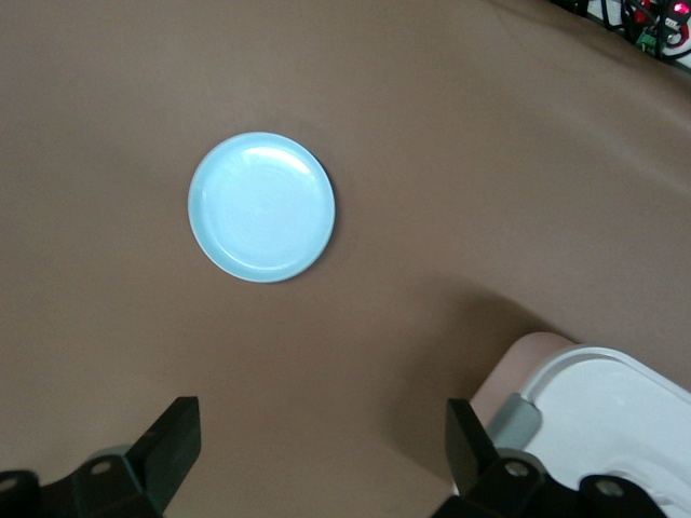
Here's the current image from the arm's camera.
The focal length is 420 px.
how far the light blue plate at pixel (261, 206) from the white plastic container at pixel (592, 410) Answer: 42.5 cm
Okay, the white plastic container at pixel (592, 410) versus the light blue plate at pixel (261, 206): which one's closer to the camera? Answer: the white plastic container
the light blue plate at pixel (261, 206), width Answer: 18.7 cm
